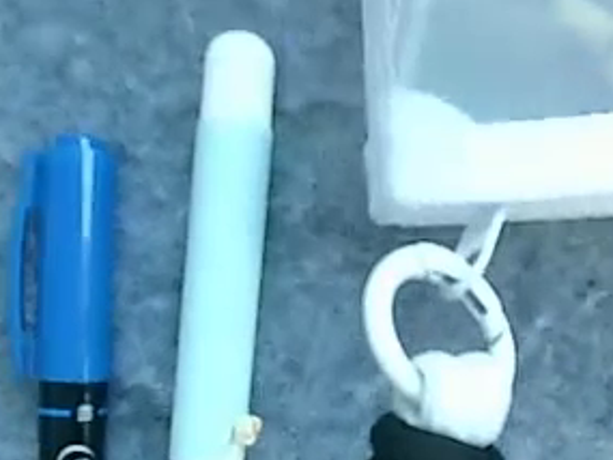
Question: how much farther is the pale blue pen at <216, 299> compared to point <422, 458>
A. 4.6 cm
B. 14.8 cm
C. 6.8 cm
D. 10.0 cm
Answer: A

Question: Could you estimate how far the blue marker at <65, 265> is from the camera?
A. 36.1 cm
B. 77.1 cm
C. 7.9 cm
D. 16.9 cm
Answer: D

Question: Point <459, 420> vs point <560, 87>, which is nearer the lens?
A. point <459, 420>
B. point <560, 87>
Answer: A

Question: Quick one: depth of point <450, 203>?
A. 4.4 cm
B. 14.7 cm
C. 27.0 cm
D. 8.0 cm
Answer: B

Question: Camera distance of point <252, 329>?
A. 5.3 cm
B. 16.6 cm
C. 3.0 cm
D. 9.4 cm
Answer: B

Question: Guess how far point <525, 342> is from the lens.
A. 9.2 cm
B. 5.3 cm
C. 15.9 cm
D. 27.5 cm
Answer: C

